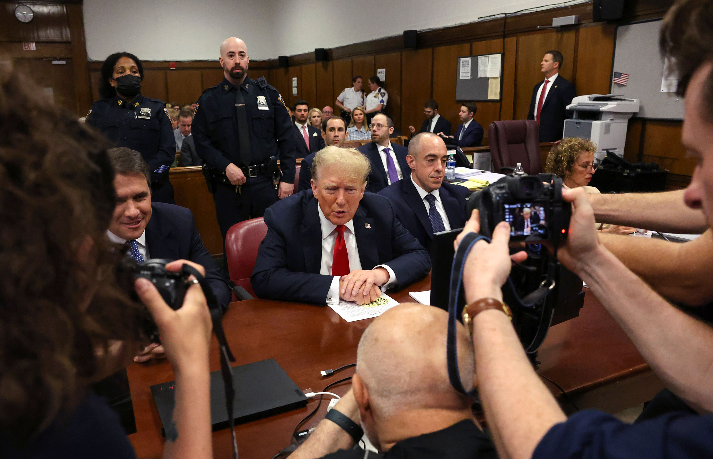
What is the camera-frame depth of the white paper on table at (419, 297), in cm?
205.9
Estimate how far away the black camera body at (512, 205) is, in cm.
105.9
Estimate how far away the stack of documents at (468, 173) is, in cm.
479.7
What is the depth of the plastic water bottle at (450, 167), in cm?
484.4
